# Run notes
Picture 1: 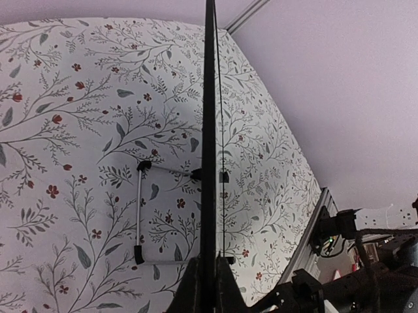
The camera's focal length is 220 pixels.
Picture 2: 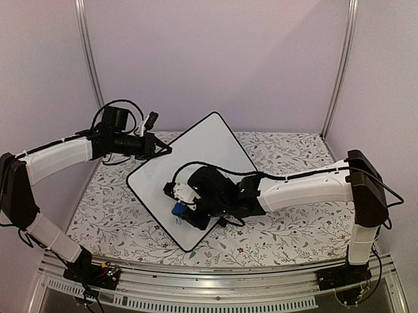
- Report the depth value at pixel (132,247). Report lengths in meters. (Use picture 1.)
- around 0.274m
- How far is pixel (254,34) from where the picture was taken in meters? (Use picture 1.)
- around 0.747m
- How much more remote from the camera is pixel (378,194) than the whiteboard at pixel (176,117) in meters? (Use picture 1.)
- around 0.219m
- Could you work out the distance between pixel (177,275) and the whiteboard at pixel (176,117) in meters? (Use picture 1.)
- around 0.282m
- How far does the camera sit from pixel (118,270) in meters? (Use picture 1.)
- around 0.248m
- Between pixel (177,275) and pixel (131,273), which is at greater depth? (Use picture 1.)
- pixel (177,275)
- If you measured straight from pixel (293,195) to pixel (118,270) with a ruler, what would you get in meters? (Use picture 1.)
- around 0.496m
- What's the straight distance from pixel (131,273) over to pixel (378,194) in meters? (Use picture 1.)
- around 0.822m
